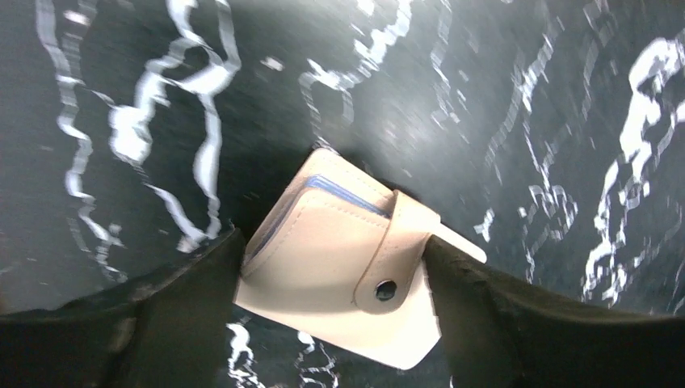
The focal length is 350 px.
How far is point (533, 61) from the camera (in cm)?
14.0
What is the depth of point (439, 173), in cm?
15.5
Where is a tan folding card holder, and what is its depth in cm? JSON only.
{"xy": [334, 275], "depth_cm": 13.5}
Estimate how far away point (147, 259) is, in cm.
14.6
